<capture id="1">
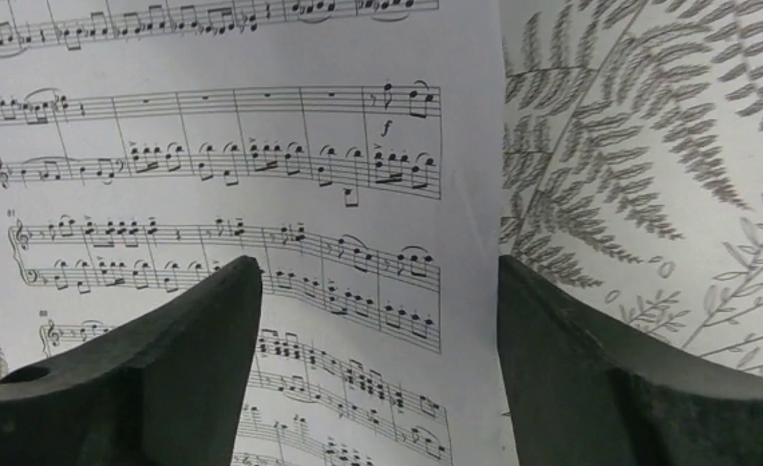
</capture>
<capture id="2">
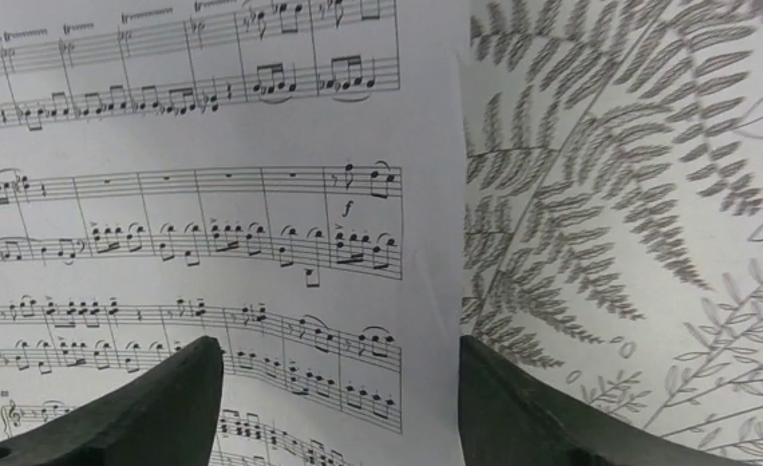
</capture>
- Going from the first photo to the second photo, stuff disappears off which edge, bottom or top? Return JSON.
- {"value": "bottom"}
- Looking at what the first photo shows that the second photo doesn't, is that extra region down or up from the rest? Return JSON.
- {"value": "down"}
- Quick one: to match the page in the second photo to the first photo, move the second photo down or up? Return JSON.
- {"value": "up"}
